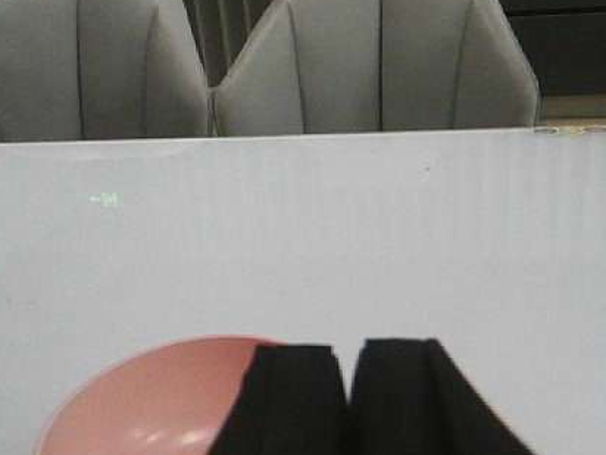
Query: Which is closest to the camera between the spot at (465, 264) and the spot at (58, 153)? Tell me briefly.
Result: The nearer one is the spot at (465, 264).
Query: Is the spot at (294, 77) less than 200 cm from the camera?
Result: Yes
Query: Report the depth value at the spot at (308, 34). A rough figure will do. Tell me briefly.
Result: About 115 cm.
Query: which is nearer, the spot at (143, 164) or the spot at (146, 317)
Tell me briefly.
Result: That's the spot at (146, 317).
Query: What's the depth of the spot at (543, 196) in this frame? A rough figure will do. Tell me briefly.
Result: I'd say 67 cm.
